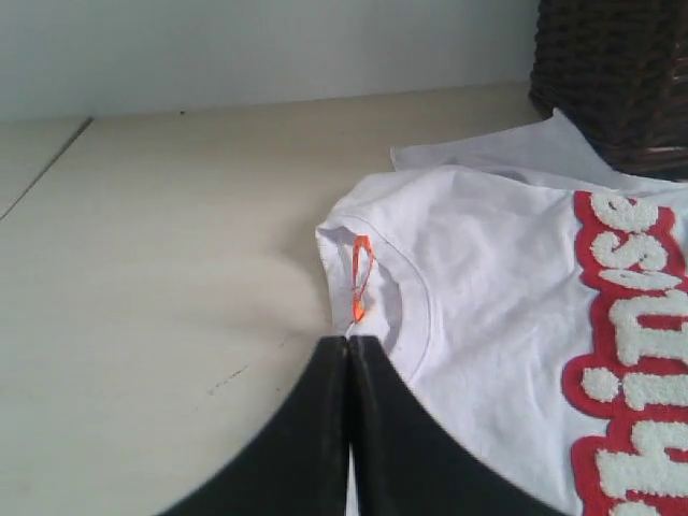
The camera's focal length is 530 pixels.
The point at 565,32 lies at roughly 496 millimeters from the camera.
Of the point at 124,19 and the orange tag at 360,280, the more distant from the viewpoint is the point at 124,19.
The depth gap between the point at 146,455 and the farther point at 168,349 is 61 millimeters.
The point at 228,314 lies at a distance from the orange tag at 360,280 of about 98 millimeters.
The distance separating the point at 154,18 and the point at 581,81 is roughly 466 millimeters.
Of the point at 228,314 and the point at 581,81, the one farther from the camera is the point at 581,81.
